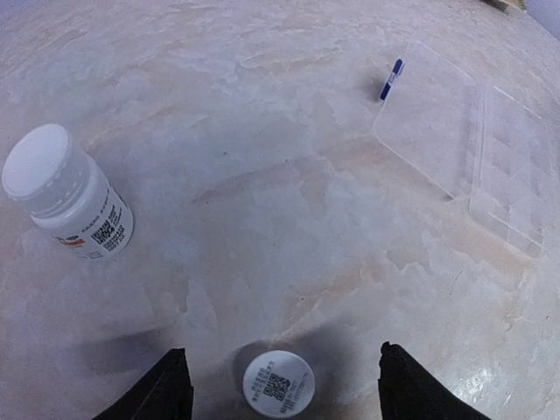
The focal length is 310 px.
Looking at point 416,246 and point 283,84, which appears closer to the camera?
point 416,246

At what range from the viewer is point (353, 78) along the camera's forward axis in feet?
0.624

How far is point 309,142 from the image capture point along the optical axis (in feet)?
0.524

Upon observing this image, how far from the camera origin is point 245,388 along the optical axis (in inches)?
3.70

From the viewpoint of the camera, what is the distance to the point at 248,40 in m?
0.203

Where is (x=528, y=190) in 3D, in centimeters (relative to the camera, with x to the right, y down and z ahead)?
(16.6, -1.4, 16.2)

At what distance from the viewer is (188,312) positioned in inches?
4.53

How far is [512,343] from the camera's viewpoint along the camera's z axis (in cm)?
11.5

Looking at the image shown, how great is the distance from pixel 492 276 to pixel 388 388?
3.64 inches

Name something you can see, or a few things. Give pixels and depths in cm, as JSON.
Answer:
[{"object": "cap", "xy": [278, 383], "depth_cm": 9.6}, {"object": "capped bottle", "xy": [66, 201], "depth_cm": 8.3}]

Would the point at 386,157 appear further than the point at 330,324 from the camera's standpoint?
Yes

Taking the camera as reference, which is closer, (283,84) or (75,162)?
(75,162)

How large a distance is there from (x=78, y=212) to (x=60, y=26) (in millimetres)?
272

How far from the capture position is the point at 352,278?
0.127 metres

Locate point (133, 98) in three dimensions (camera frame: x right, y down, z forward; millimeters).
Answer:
(-91, -69, 168)

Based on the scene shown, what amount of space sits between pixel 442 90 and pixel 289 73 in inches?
4.55

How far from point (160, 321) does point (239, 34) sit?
20.1 cm

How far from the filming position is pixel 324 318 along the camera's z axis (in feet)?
0.390
